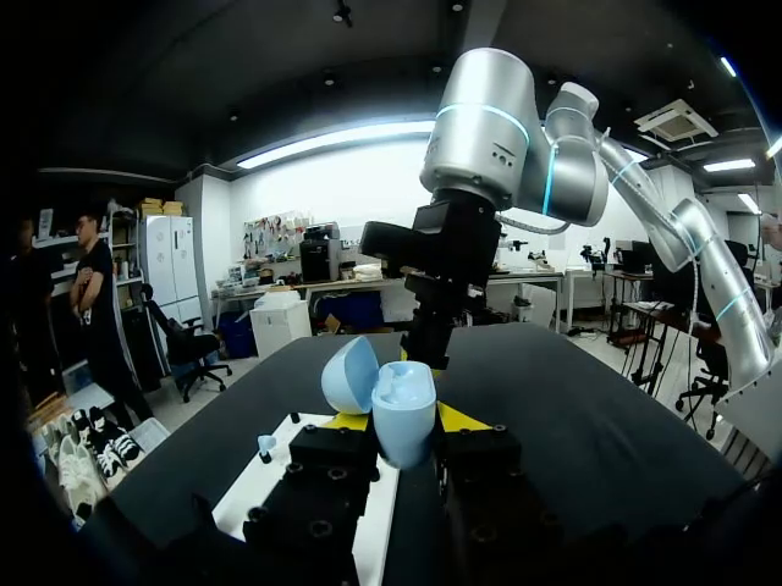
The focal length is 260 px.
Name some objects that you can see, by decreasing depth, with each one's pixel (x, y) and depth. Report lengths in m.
1. blue storage bin: [361, 310], 2.750 m
2. black coffee machine: [320, 247], 2.567 m
3. blue storage bin: [235, 327], 2.513 m
4. white box: [273, 329], 2.042 m
5. small light blue object: [266, 442], 0.201 m
6. small light blue object: [403, 397], 0.098 m
7. small light blue object: [348, 379], 0.097 m

